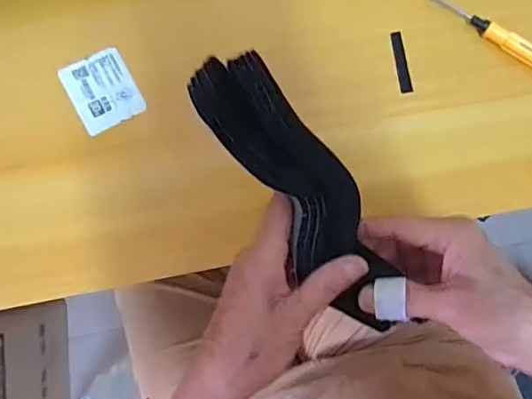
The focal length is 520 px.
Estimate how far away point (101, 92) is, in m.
0.408
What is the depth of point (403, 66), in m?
0.435
